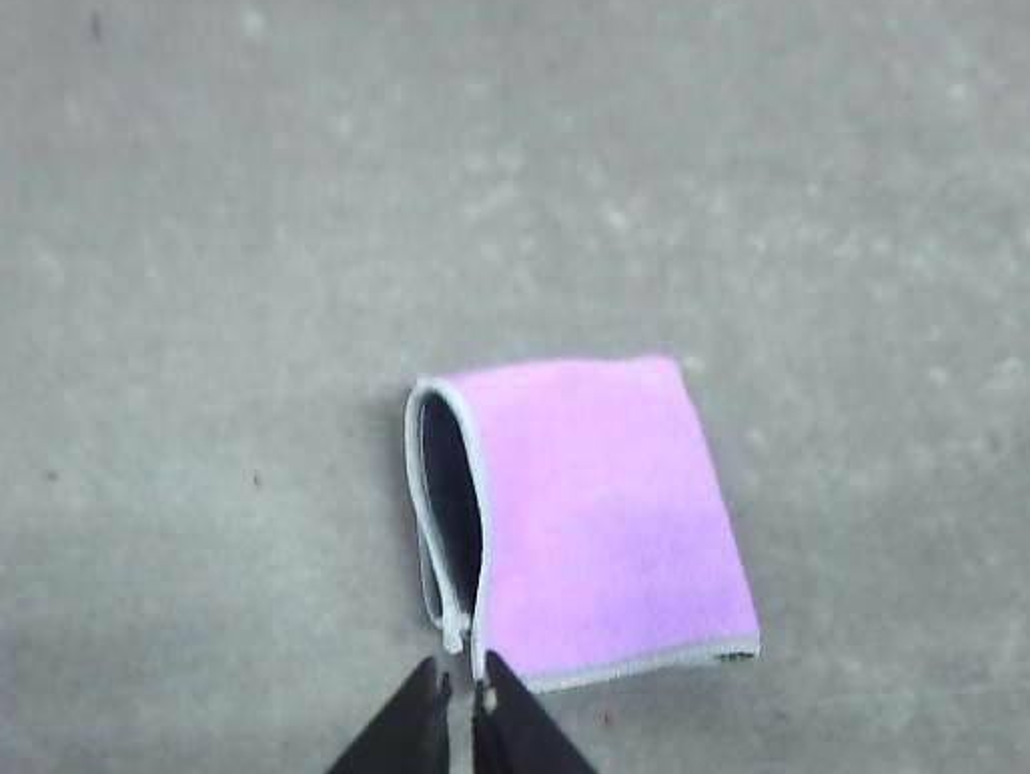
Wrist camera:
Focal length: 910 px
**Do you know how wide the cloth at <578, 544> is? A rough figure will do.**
around 118 mm

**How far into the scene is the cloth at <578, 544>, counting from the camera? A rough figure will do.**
around 333 mm

